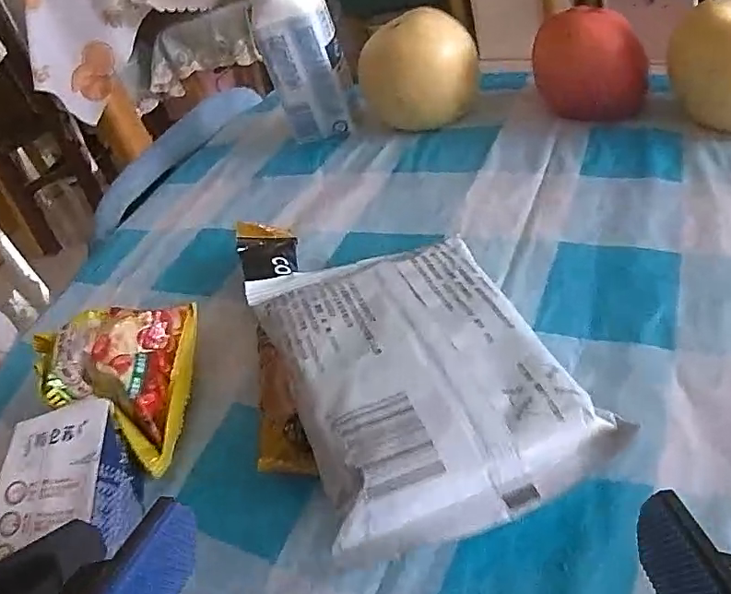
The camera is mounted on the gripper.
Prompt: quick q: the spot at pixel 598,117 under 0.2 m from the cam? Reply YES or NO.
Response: NO.

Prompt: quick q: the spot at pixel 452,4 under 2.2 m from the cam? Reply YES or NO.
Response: YES.

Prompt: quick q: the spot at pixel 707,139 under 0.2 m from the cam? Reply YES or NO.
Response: NO.

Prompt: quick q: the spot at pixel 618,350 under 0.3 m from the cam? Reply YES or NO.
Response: YES.

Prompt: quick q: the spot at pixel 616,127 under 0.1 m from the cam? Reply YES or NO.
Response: NO.

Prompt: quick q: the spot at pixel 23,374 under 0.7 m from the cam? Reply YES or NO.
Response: YES.

